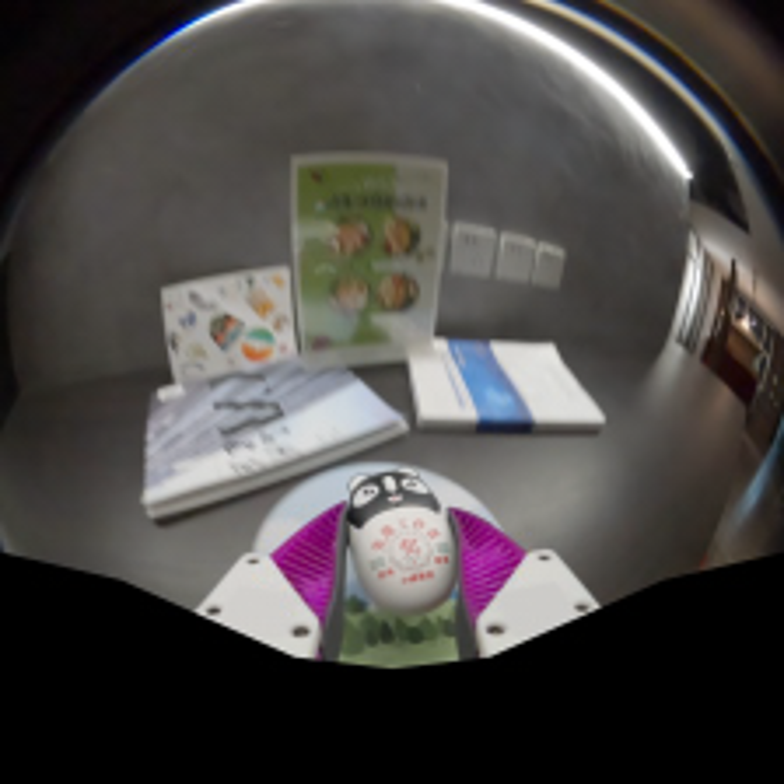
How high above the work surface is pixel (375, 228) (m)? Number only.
0.218
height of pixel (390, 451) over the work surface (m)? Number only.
0.000
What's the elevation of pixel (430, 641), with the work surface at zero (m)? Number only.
0.000
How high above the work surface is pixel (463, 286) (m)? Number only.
0.119
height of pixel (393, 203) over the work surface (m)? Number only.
0.256
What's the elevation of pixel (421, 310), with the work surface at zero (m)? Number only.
0.094
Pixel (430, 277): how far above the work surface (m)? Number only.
0.149
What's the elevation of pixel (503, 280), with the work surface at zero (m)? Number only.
0.139
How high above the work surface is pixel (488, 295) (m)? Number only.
0.104
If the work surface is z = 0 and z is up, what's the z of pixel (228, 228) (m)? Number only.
0.226
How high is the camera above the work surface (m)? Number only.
0.240
